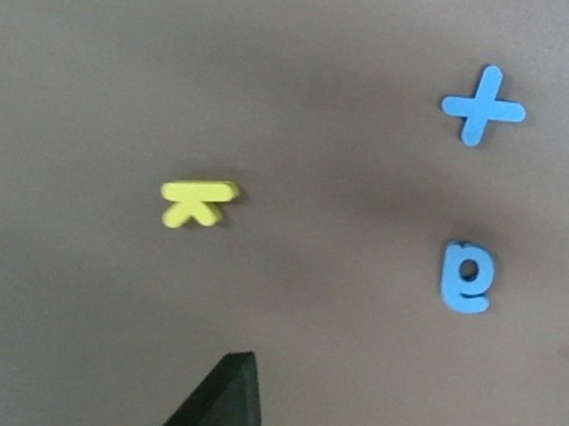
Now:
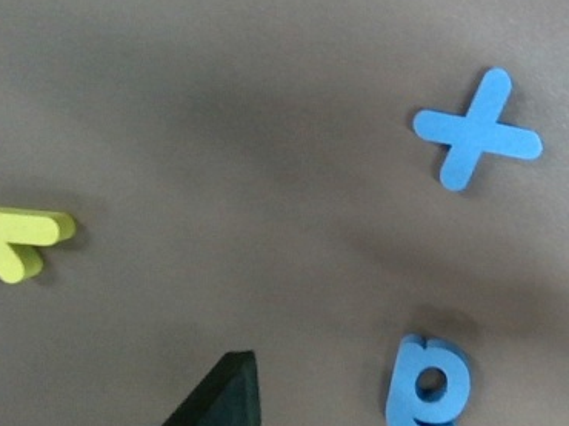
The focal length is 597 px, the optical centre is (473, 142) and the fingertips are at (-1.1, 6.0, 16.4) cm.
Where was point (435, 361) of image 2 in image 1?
[470, 255]
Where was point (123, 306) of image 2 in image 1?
[273, 237]
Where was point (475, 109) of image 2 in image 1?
[481, 93]
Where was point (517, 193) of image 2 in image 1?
[513, 144]
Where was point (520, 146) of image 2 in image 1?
[512, 114]
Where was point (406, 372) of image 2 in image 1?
[452, 264]
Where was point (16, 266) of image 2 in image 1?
[208, 216]
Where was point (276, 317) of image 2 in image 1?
[367, 237]
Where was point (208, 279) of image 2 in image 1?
[323, 216]
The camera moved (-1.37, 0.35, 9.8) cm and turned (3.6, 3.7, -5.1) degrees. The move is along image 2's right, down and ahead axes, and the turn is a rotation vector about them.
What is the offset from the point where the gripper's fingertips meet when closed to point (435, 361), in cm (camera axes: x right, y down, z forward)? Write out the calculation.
Same point in image 1: (470, 255)
Lens distortion: small
Corrected for the turn = (470, 255) rotated by (-3.6, -3.7, 5.1) degrees = (419, 292)
Disparity in y = 292 - 361 = -69 px
Pixels from centre = 292 - 142 = 150 px
Depth = (focal length * move down - pixels from centre * move ahead) / disparity = (597 * 0.35 - 150 * 9.8) / (-69) = (208.95 - 1470) / (-69) = -1261.05 / (-69) = 18.3 cm
Right of the camera = (x - centre x) * depth / focal length = (435 - 473) * 18.3 / 597 = -1.2 cm
Down from the camera = (y - centre y) * depth / focal length = (361 - 142) * 18.3 / 597 = 6.7 cm
From the fingertips = (right, down, depth) - fingertips = (-1.2, 6.7, 18.3) - (-1.1, 6.0, 16.4) = (-0.1, 0.7, 1.9) cm
Would the fingertips close on that exact spot? no
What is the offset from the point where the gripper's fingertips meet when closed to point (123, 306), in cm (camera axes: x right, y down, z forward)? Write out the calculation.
Same point in image 1: (273, 237)
Lens distortion: small
Corrected for the turn = (273, 237) rotated by (-3.6, -3.7, 5.1) degrees = (217, 258)
Disparity in x = 217 - 123 = 94 px
Pixels from centre = 217 - 473 = -256 px
Depth = (focal length * move right - pixels from centre * move ahead) / disparity = (597 * (-1.37) - (-256) * 9.8) / 94 = (-817.89 - (-2508.8)) / 94 = 1690.91 / 94 = 18.0 cm
Right of the camera: about -10.7 cm
Down from the camera: about 5.0 cm
From the fingertips = (right, down, depth) - fingertips = (-10.7, 5.0, 18.0) - (-1.1, 6.0, 16.4) = (-9.6, -1.0, 1.6) cm
Would the fingertips close on that exact spot? no
